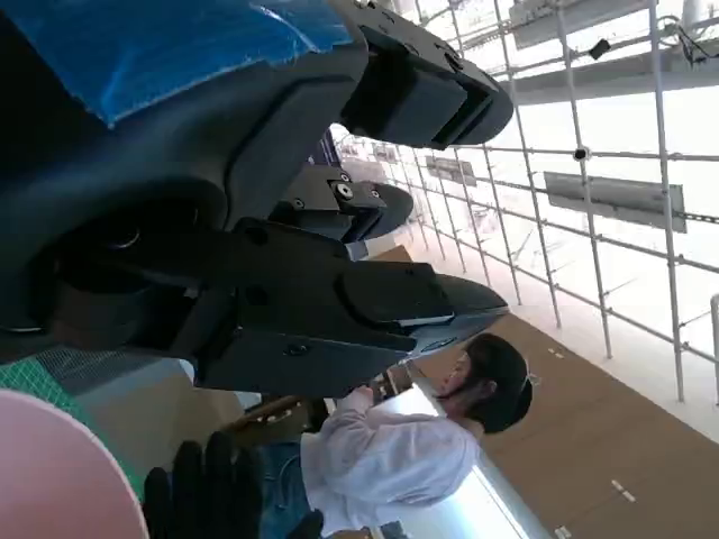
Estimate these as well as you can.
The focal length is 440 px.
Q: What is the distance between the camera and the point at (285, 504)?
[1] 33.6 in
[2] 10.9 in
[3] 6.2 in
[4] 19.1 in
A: [1]
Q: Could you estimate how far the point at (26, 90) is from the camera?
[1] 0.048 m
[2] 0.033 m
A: [1]
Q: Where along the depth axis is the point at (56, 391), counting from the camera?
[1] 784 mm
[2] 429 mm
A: [2]
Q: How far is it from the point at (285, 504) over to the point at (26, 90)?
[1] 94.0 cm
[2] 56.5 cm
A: [1]
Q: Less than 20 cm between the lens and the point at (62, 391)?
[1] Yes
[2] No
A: [2]
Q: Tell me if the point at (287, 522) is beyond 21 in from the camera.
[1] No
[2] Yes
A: [2]
